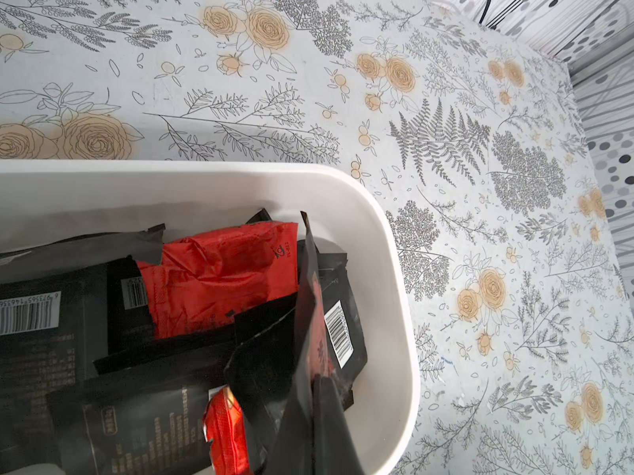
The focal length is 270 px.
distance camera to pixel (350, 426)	17 centimeters
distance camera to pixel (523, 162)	35 centimeters
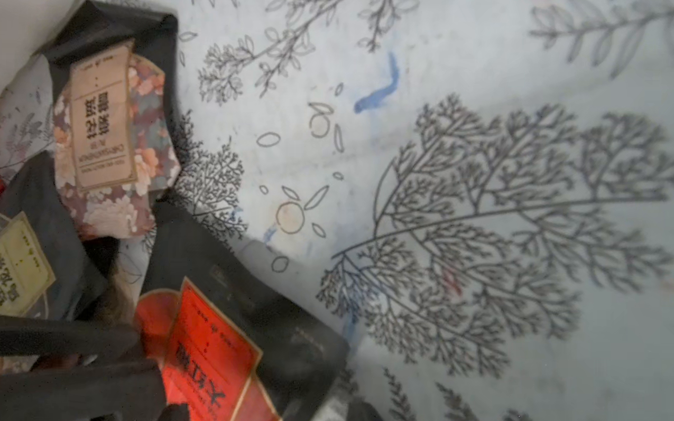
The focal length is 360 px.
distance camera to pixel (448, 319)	9 centimeters
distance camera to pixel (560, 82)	8 centimeters
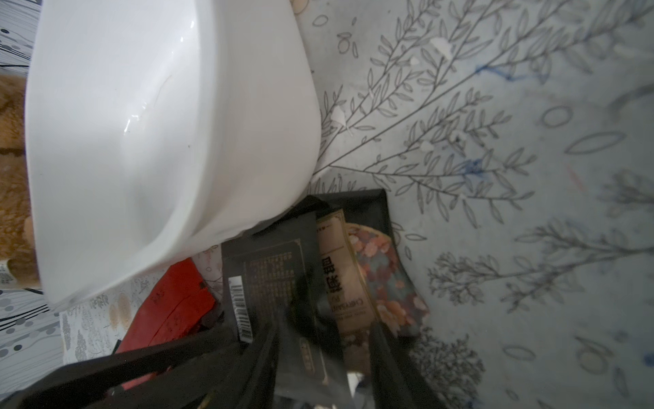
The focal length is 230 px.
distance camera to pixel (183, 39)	16 centimeters
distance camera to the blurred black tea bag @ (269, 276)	11 centimeters
